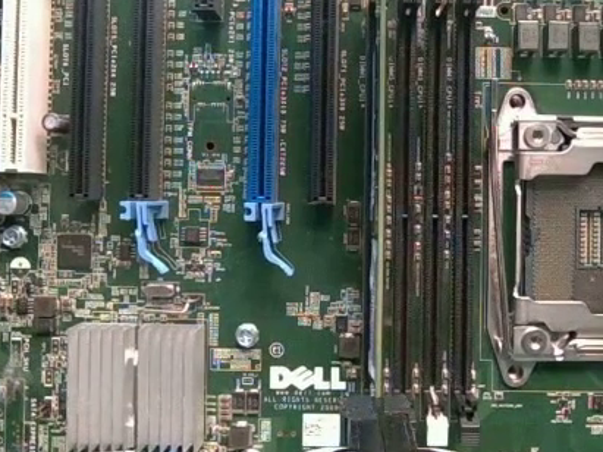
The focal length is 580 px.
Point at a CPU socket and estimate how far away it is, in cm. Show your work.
Position in the image: (590, 220)
Edges: (600, 118), (600, 360)
Apparent size = 360 - 118 = 242 px
Real size ≈ 8.3 cm
Distance = focal length * real size / apparent size = 580 * 8.3 / 242 = 19.9 cm
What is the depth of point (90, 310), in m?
0.202
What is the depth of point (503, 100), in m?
0.203
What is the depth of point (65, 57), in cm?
20.4
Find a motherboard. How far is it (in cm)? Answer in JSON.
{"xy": [326, 119], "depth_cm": 19.7}
